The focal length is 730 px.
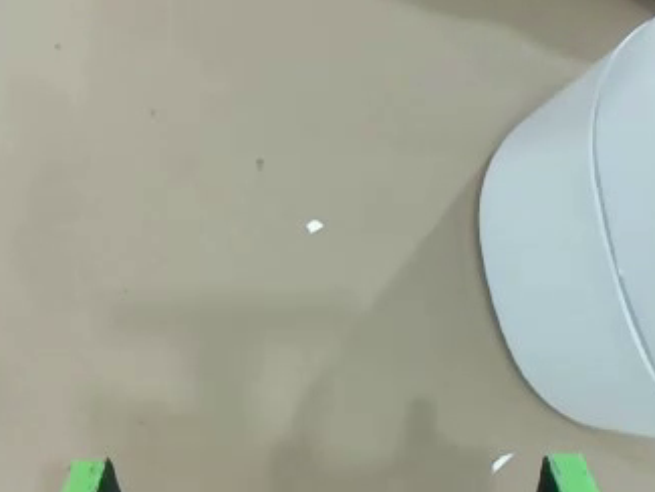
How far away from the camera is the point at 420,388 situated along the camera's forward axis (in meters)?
0.25

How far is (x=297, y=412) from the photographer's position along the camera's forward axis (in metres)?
0.25

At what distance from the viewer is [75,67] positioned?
254mm

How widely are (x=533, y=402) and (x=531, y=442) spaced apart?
15 mm

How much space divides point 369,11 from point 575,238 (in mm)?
130

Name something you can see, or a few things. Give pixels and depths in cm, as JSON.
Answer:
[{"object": "white bin", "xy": [595, 285], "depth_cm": 19.2}]

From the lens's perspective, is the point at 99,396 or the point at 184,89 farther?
the point at 184,89

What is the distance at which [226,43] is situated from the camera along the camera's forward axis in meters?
0.26

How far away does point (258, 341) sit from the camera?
0.815ft

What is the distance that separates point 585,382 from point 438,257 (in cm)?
7.1

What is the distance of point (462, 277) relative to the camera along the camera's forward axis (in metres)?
0.26

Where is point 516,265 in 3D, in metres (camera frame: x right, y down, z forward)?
(0.062, 0.006, 0.236)

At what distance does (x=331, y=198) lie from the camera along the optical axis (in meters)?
0.26

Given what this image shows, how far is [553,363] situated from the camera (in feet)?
0.77

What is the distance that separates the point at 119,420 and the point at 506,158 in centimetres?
16.0

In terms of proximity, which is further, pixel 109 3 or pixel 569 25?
pixel 569 25

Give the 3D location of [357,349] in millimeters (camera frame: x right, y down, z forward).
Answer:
(10, 36, 253)

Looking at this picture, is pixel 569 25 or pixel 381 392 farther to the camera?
pixel 569 25
